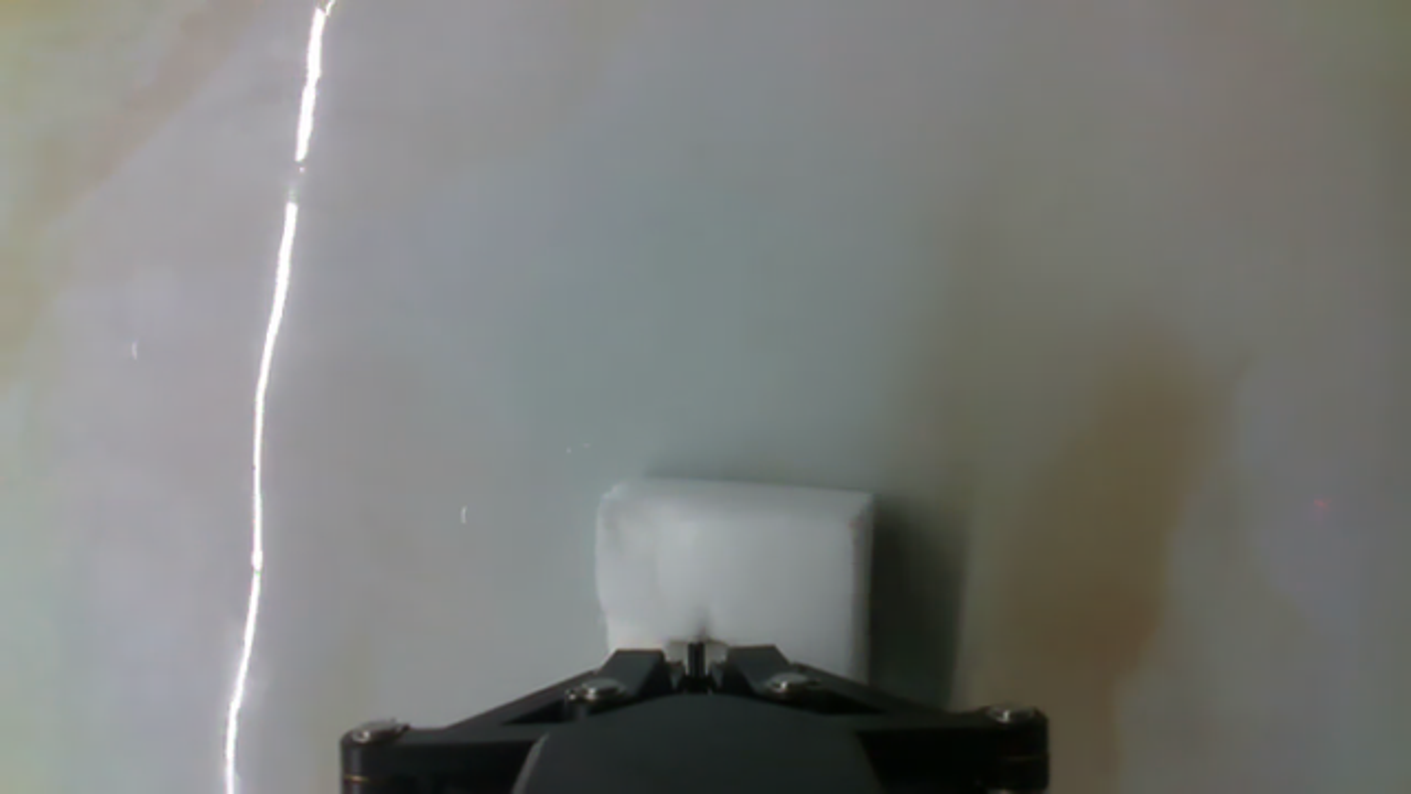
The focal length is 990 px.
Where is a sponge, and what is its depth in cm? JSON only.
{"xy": [733, 559], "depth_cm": 23.8}
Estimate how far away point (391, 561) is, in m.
0.29
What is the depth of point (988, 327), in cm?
26.1
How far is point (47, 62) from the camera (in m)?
0.32
